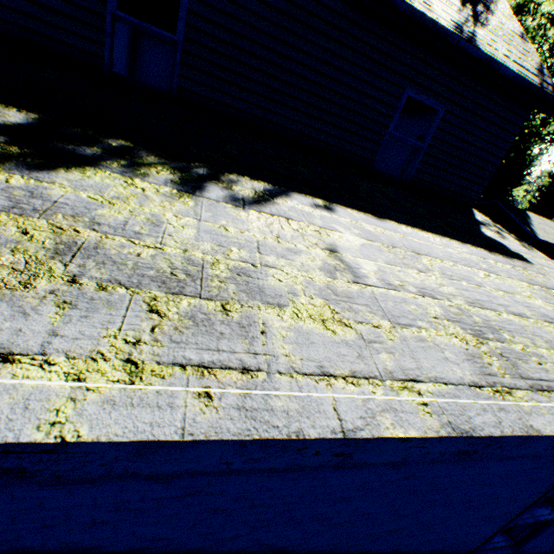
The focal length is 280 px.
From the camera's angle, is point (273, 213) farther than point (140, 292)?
Yes

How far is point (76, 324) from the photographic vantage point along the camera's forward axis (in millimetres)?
1012

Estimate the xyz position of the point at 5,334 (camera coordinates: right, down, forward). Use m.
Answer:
(-0.88, 0.19, 0.90)

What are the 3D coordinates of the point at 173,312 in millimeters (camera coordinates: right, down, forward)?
(-450, 156, 1204)

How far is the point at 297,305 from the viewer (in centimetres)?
154

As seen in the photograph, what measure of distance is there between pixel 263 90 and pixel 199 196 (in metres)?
3.76

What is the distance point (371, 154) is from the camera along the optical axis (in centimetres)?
575

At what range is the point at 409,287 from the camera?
2201 mm

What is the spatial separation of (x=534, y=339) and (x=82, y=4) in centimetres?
669

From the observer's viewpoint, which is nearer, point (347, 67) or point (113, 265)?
point (113, 265)

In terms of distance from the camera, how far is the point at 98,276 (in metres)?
1.21

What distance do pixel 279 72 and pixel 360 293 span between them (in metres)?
4.64

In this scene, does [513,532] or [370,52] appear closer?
[513,532]

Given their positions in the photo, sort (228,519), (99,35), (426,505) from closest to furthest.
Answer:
(228,519) → (426,505) → (99,35)

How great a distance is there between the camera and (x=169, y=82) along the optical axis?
12375 mm

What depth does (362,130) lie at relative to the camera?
5.48 meters

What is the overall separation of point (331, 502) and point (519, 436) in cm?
117

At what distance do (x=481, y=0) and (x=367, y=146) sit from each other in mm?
5013

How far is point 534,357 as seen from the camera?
203 centimetres

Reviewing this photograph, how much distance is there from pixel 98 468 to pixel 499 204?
39463 mm

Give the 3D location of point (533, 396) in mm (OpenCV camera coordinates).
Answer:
(1529, 714, 1650)

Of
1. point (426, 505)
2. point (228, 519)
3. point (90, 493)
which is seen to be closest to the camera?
point (90, 493)

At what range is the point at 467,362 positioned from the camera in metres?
1.69
